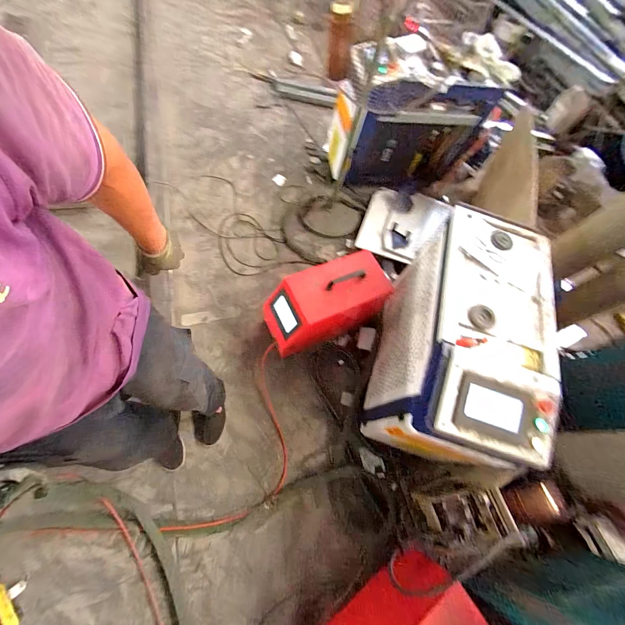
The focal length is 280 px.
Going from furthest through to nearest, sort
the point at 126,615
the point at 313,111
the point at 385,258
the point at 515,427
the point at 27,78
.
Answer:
the point at 313,111, the point at 385,258, the point at 126,615, the point at 515,427, the point at 27,78

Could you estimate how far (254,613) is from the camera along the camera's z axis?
1.044m

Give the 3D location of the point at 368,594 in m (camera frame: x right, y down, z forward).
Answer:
(0.202, 1.023, 1.022)

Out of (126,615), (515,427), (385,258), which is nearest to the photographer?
(515,427)

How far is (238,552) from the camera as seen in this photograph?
3.710ft

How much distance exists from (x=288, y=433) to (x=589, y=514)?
133.0 centimetres

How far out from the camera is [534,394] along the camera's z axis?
82.6 cm

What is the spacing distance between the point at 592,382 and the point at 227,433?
1.772m

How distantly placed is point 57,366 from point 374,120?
6.169 ft

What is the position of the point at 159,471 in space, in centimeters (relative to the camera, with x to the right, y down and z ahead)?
(-66.1, 68.5, 118.9)

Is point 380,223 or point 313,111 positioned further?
point 313,111

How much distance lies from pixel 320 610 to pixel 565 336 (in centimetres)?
193.2

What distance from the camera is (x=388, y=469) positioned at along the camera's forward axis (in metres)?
1.312

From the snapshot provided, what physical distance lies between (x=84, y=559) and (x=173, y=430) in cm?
59.4

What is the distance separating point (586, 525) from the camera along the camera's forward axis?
122.0cm

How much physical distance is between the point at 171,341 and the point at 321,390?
0.935 m

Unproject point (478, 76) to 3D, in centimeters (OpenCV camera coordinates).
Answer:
(86.0, -122.4, 151.4)

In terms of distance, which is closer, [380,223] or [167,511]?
[167,511]

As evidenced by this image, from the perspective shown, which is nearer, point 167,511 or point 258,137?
point 167,511

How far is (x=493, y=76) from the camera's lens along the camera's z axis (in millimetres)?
1531

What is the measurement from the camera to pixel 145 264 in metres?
0.628

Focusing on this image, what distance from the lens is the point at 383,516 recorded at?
118.1 centimetres

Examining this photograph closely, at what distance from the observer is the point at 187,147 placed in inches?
79.08
